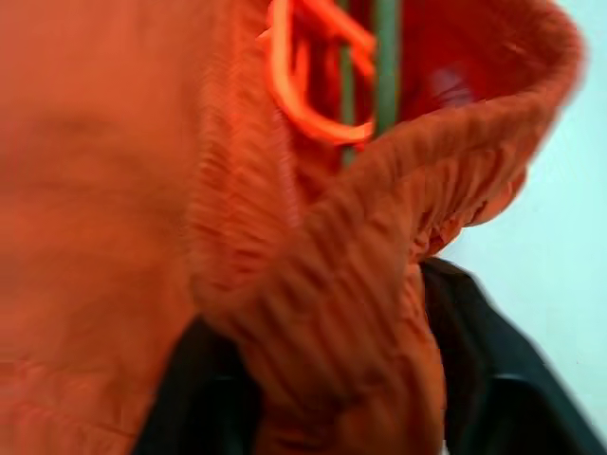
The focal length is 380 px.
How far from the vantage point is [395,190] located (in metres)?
0.062

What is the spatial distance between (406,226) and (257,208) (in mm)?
27

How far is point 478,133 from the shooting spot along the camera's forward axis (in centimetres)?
6.5

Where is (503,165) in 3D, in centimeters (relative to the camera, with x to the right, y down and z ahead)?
(3.9, -1.2, 7.1)

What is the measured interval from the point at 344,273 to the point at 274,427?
0.029m

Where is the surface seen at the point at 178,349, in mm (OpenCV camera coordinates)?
(-21, 21, 64)

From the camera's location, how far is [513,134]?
0.226 ft

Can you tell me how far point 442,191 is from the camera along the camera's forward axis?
0.068 meters

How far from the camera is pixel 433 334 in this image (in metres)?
0.070

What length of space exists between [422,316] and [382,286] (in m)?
0.012

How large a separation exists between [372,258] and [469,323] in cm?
2.1

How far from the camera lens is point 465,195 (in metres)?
0.073

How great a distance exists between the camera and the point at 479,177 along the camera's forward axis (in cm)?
7.1

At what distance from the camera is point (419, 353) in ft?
0.203

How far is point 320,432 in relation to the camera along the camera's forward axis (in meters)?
0.061

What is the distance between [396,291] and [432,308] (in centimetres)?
1.3

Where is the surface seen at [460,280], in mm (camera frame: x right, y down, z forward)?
(31, 10, 71)
